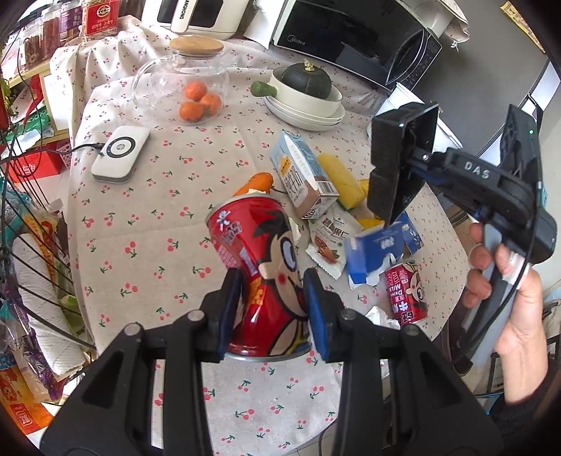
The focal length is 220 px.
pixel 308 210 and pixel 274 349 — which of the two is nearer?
pixel 274 349

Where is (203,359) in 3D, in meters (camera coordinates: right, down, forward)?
(-0.024, 0.049, 0.063)

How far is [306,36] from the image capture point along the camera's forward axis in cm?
31.0

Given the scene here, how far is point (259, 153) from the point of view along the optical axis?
31.9cm

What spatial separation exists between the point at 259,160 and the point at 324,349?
0.281 m

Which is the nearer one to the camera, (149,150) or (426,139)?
(426,139)

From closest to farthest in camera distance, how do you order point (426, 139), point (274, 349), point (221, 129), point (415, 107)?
point (274, 349) < point (415, 107) < point (426, 139) < point (221, 129)

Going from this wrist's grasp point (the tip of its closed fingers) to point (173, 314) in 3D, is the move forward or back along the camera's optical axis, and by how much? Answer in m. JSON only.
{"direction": "forward", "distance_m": 0.041}

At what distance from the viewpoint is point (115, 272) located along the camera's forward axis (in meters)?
0.166

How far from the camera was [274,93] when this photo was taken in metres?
0.346

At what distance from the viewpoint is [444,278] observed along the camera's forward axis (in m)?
0.319

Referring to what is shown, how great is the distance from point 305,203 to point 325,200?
25 millimetres

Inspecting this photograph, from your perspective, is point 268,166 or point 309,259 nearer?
point 309,259

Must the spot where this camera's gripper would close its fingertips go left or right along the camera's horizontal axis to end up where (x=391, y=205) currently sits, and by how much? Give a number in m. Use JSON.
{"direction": "right", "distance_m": 0.105}

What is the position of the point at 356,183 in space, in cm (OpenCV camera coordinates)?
(12.9, -5.6, 30.6)

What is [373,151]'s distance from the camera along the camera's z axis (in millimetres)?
151

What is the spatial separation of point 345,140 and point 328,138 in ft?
0.187

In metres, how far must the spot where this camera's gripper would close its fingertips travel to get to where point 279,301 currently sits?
0.037

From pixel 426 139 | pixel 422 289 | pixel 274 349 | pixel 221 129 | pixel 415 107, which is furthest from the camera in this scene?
pixel 221 129

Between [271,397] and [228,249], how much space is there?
0.163 m

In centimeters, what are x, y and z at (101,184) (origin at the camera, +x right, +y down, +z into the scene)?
(-20.7, -4.4, 20.1)

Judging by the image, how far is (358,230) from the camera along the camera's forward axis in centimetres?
30.3

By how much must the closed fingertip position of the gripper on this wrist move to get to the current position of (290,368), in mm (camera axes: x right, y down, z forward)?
(19, 113, 48)

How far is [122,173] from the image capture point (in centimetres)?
20.6

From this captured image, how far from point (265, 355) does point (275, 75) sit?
1.440 ft

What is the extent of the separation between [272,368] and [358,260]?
155 mm

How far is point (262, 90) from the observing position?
0.324 meters
